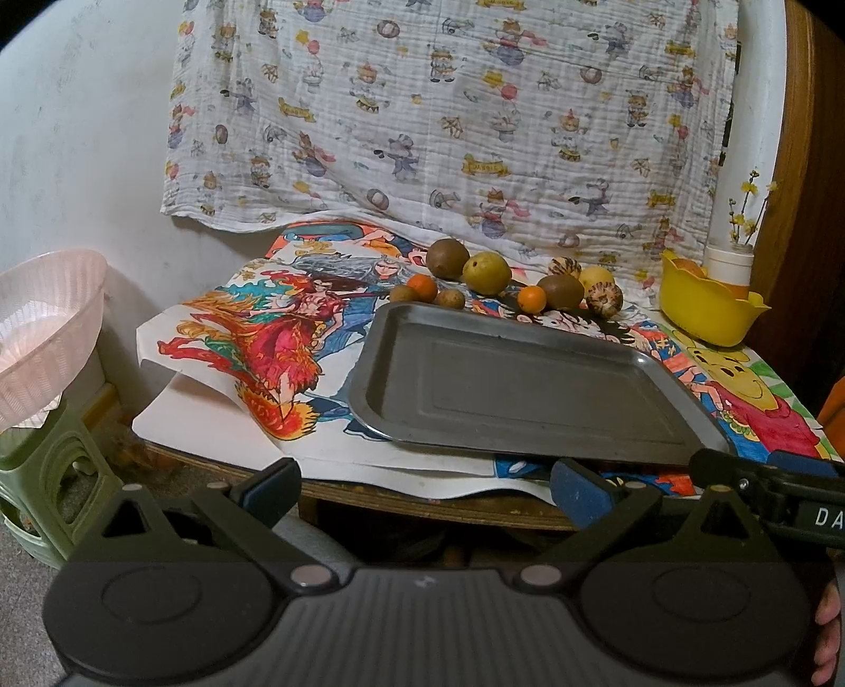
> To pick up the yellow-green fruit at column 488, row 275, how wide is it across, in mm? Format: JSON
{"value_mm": 55}
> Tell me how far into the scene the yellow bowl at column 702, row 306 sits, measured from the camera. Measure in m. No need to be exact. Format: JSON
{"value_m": 0.47}
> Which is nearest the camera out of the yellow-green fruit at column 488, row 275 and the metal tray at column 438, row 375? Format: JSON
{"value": "metal tray"}
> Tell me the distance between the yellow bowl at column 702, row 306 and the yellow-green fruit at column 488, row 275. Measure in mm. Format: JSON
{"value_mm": 335}
